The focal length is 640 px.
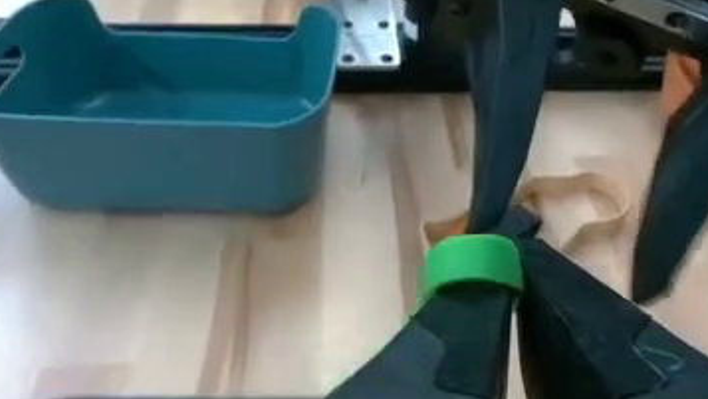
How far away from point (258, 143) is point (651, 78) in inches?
13.18

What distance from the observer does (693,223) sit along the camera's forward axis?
0.126 metres

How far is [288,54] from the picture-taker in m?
0.465

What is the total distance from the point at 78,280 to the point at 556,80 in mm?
363

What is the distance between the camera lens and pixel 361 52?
1.660ft

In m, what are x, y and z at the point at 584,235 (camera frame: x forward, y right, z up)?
(0.384, 0.142, -0.023)

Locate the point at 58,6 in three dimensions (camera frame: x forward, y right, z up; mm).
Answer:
(453, -195, 129)

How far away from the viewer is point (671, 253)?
126 millimetres

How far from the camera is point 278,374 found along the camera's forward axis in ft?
1.081

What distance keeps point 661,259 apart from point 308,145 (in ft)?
0.873

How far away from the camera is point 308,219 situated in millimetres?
406

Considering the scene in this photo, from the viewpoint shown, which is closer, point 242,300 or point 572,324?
point 572,324

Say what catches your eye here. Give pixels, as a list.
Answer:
- green band (471, 268)

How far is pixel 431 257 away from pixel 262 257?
297 mm

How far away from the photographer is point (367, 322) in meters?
0.349

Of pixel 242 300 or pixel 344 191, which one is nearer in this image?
pixel 242 300

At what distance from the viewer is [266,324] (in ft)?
1.152

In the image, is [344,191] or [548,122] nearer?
[344,191]
